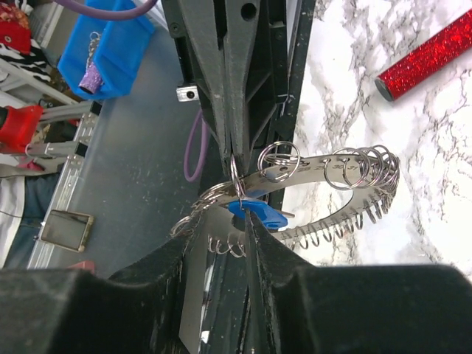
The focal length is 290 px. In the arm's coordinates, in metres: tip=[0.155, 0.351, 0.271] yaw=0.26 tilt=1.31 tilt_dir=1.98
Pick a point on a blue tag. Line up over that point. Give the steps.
Blue tag: pixel (259, 208)
Spot straight below the gripper: (330, 264)
Offset right in the picture ≈ 0.013 m (measured parallel to the ground, though from here the point appears left of the landing spot)
Offset up in the picture ≈ 0.006 m
Picture right, in the arm's axes = (cos(yaw), sin(yaw)) = (cos(0.26), sin(0.26)) = (0.966, 0.257)
Picture up, in the arm's axes = (-sin(yaw), cos(yaw)) = (-0.257, 0.966)
Move = offset right × picture right + offset up × picture up = 0.013 × (0.966, 0.257) + 0.006 × (-0.257, 0.966) = (0.011, 0.009) m
Target = tip + move = (0.155, 0.351) + (0.011, 0.009) = (0.166, 0.360) m
Distance to move = √(0.011² + 0.009²) = 0.014 m
Lined up before moving (within 0.02 m)? 0.014 < 0.02, so yes
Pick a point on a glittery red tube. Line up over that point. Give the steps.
Glittery red tube: pixel (453, 40)
Spot straight below the gripper: (330, 264)
Offset right in the picture ≈ 0.183 m
Offset up in the picture ≈ 0.241 m
Picture right, in the arm's axes = (cos(yaw), sin(yaw)) = (cos(0.26), sin(0.26)) = (0.966, 0.257)
Picture up, in the arm's axes = (-sin(yaw), cos(yaw)) = (-0.257, 0.966)
Move = offset right × picture right + offset up × picture up = 0.183 × (0.966, 0.257) + 0.241 × (-0.257, 0.966) = (0.115, 0.280) m
Target = tip + move = (0.155, 0.351) + (0.115, 0.280) = (0.270, 0.631) m
Distance to move = √(0.115² + 0.280²) = 0.303 m
Lined up before moving (within 0.02 m)? 0.303 ≥ 0.02, so no
